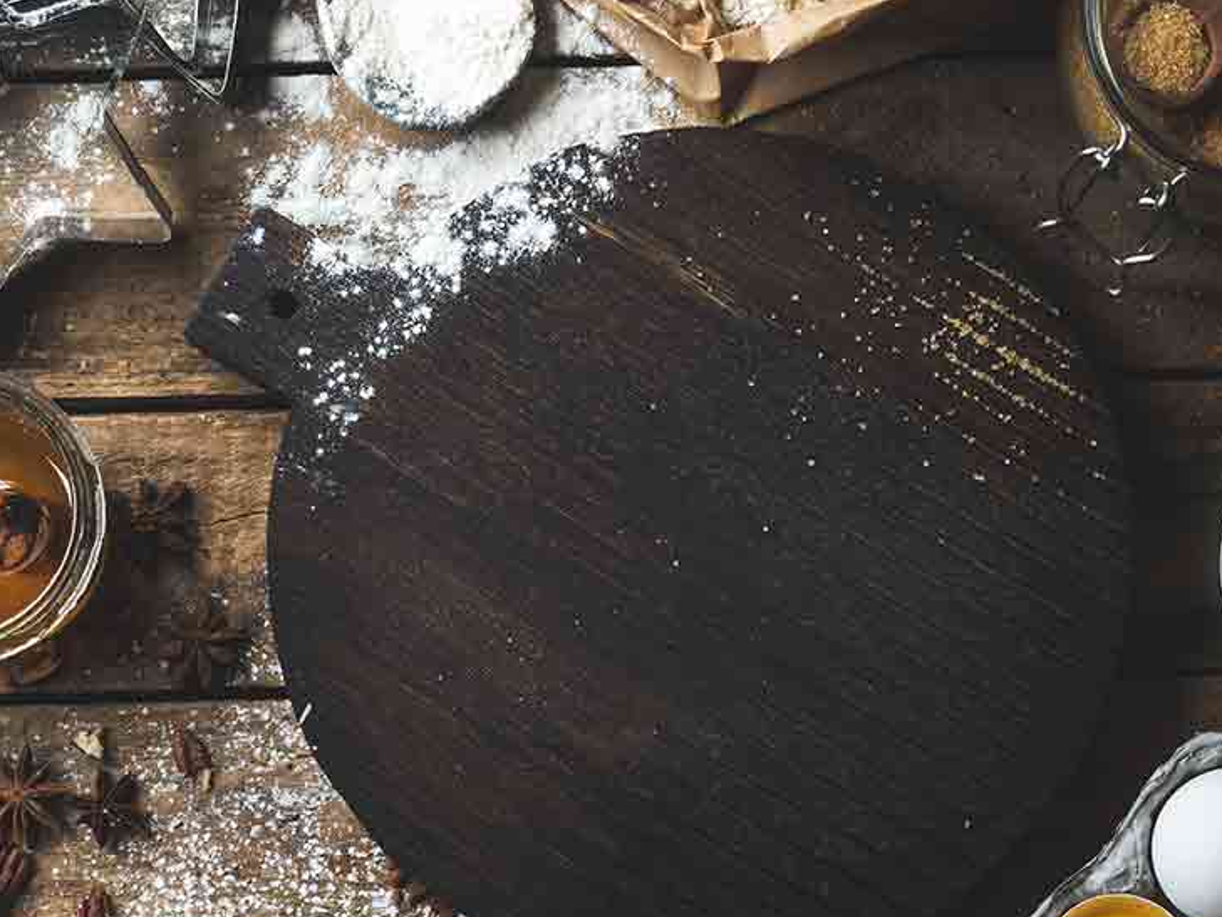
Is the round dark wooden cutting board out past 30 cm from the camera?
yes

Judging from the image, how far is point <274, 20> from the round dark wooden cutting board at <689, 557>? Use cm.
20.5 cm

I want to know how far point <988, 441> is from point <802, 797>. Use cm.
11.5 cm

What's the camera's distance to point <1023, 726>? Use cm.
77.8 cm

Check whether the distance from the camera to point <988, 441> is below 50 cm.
no

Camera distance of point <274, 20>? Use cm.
81.5 cm

